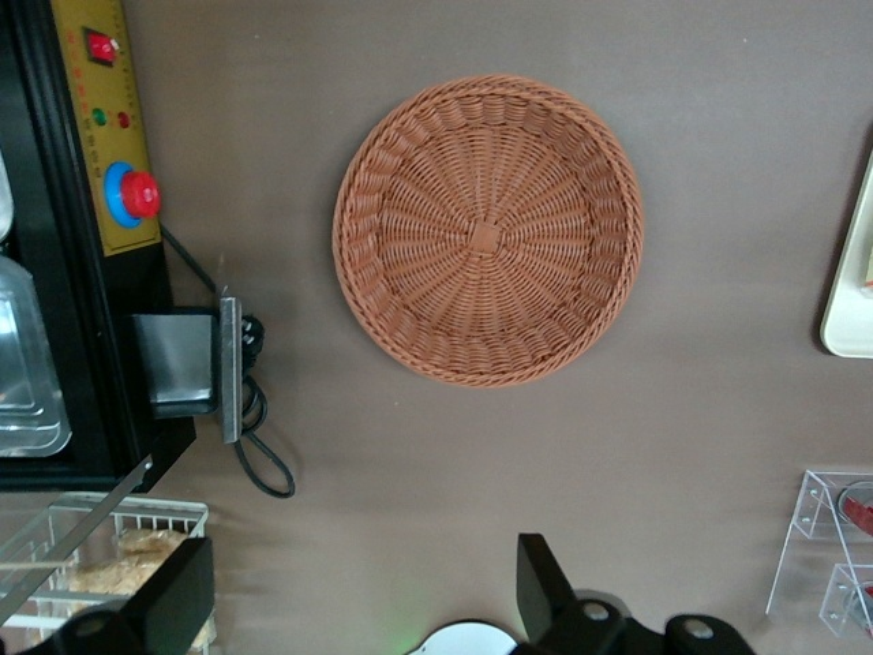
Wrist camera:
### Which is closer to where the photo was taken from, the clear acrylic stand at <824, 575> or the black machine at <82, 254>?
the black machine

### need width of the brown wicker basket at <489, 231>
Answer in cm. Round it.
around 29 centimeters

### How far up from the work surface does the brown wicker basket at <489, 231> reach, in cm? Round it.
around 6 centimeters

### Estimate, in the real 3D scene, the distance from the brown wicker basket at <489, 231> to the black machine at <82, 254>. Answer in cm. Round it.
around 36 centimeters

